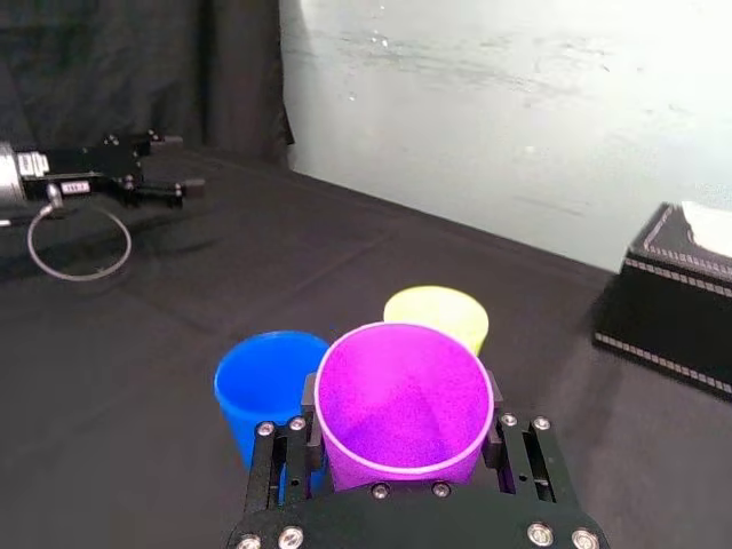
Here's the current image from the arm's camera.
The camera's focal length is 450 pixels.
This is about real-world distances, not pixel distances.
Between the point at (551, 390) and the point at (639, 391), the distance is 69 mm.
From the viewpoint, the point at (573, 164) is farther than the point at (221, 358) by approximately 362 mm.
The range from the camera to the point at (428, 116) is 860 mm.
